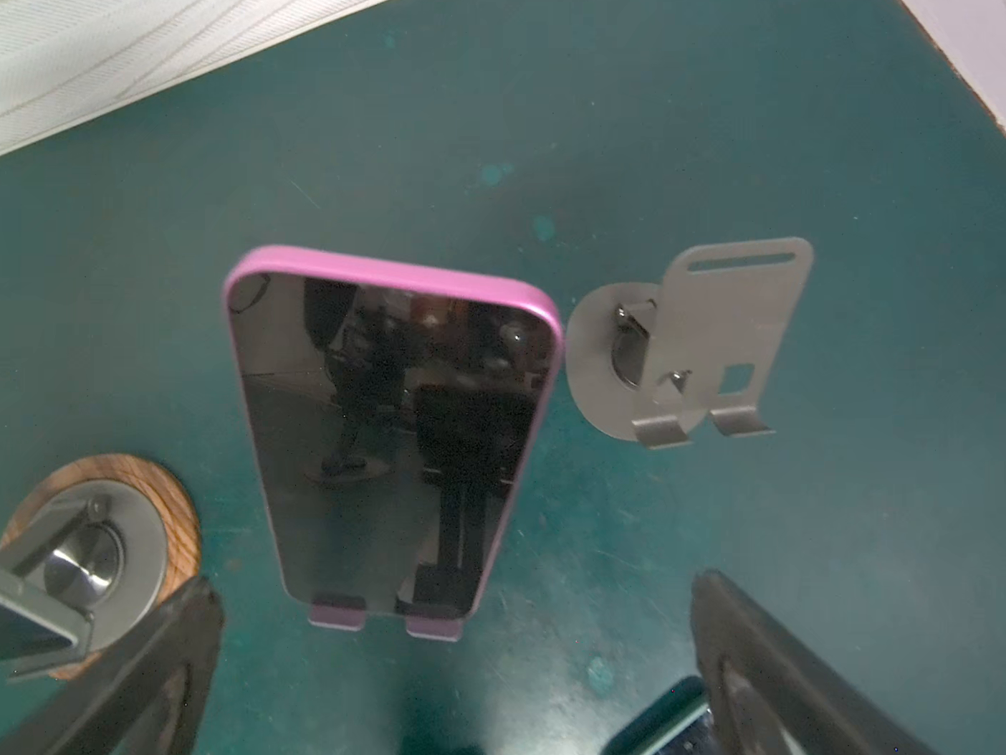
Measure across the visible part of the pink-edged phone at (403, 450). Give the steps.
True size ≈ 7.0 cm
Endpoints: (250, 427), (523, 468)
Size in the image = √((523 - 250)² + (468 - 427)²) = 276 px
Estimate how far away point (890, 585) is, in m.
0.25
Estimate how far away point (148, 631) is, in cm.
7.5
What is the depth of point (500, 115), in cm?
30.3
